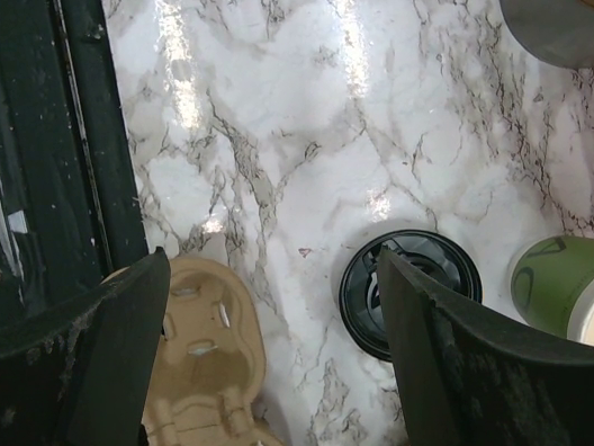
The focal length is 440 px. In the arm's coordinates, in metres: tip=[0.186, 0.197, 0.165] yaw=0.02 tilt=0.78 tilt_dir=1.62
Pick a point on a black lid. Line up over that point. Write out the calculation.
Black lid: at (438, 256)
Going straight down, the gripper lands at: (288, 215)
Gap right in the image ≈ 0.099 m
Gap up in the image ≈ -0.027 m
Image right, in the arm's axes = (cos(yaw), sin(yaw)) = (cos(0.02), sin(0.02)) = (1.000, 0.020)
Image up, in the arm's axes = (-sin(yaw), cos(yaw)) = (-0.020, 1.000)
Move = gap right * image right + gap up * image up = 0.099 * (1.000, 0.020) + (-0.027) * (-0.020, 1.000) = (0.100, -0.025) m
New position = tip + move = (0.186, 0.197) + (0.100, -0.025) = (0.286, 0.172) m
Distance to move = sqrt(0.100^2 + (-0.025)^2) = 0.103 m
Lined up already (within 0.02 m)? 0.103 >= 0.02, so no
